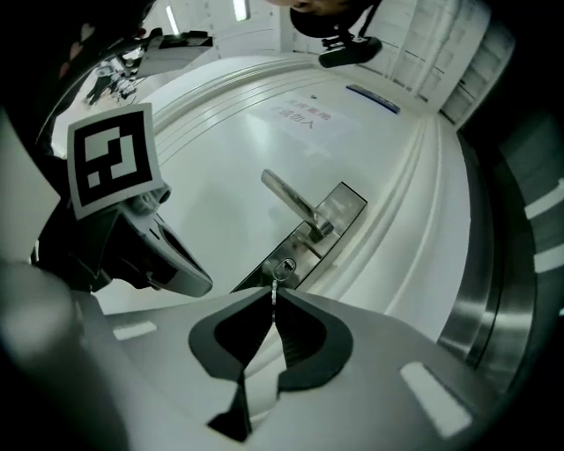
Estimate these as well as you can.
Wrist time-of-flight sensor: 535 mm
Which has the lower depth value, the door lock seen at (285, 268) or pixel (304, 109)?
The door lock seen at (285, 268)
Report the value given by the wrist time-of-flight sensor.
535 mm
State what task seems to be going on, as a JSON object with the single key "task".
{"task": "using a key in a door lock"}
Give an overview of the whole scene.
A wide-angle, fisheye view shows a white door with a metal handle and a sheet of paper with reddish writing on it. Dark gripper fingers are in the foreground near the handle's plate, and a device bearing a black-and-white marker is on the left. Part of a person's head is visible at the top.
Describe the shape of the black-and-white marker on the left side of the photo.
The marker is square, with a blocky pattern inside a thick black border.
